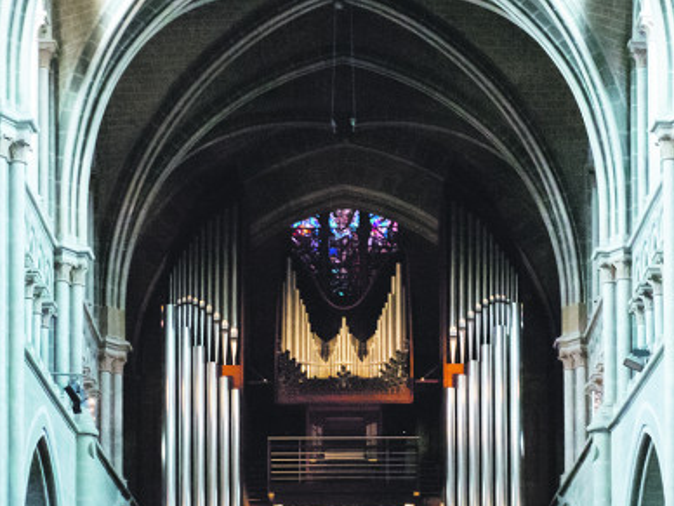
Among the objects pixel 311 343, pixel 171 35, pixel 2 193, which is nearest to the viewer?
pixel 2 193

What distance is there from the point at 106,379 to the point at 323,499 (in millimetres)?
5868

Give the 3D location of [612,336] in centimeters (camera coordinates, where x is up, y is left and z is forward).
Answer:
(-123, -405, 3681)

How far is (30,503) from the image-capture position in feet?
112

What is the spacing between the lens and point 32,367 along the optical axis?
106ft

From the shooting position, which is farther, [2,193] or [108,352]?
[108,352]

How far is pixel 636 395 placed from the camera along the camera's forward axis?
3428 cm

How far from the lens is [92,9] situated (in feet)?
116

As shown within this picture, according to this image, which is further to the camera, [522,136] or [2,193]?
[522,136]

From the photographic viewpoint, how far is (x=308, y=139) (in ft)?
151

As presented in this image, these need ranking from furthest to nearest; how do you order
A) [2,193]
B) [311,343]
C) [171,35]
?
[311,343]
[171,35]
[2,193]

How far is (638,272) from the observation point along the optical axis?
35338 mm

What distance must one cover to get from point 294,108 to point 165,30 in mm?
5069

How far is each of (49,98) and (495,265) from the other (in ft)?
42.5

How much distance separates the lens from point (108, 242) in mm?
41566

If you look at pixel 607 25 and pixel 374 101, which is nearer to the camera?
pixel 607 25

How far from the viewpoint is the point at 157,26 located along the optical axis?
36376 millimetres

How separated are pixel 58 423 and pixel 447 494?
39.5 feet

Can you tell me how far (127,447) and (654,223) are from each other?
1545 cm

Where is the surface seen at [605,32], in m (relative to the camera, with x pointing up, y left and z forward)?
(3.13, -3.81, 35.39)

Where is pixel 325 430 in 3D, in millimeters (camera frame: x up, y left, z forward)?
(-3322, 212, 47039)

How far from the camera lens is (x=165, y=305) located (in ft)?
152

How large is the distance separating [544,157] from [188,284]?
7565 mm
